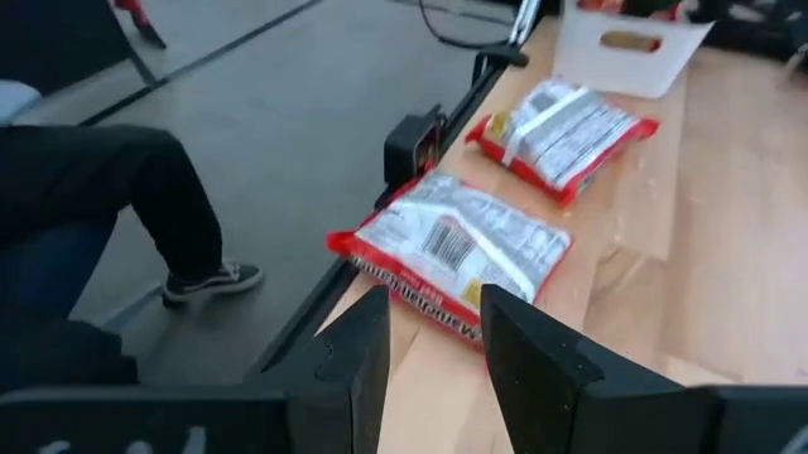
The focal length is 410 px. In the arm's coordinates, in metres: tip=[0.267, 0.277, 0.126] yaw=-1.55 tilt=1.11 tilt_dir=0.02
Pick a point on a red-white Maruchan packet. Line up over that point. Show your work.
Red-white Maruchan packet: pixel (450, 241)
Going straight down, the gripper lands at: (418, 449)
Error right in the picture ≈ 0.020 m
Error up in the picture ≈ 0.106 m
Picture right, in the arm's axes = (cos(yaw), sin(yaw)) = (cos(-1.55), sin(-1.55)) = (0.021, -1.000)
Picture up, in the arm's axes = (-sin(yaw), cos(yaw)) = (1.000, 0.021)
Move = error right × picture right + error up × picture up = 0.020 × (0.021, -1.000) + 0.106 × (1.000, 0.021) = (0.106, -0.018) m
Target = tip + move = (0.267, 0.277) + (0.106, -0.018) = (0.373, 0.259) m
Length of the move = √(0.106² + (-0.018)²) = 0.108 m
Lined up already (within 0.02 m)? 0.108 ≥ 0.02, so no
